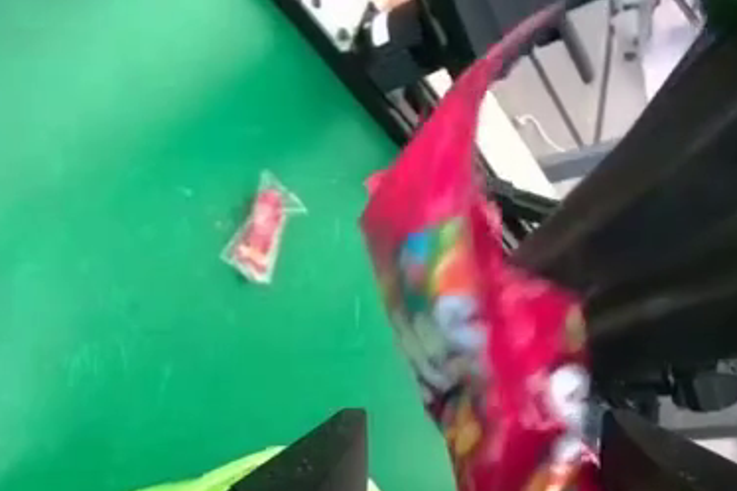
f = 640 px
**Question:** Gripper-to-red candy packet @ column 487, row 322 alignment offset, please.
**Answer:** left: 0.3 cm, up: 3.0 cm

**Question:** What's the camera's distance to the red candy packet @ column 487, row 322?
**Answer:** 7.5 cm

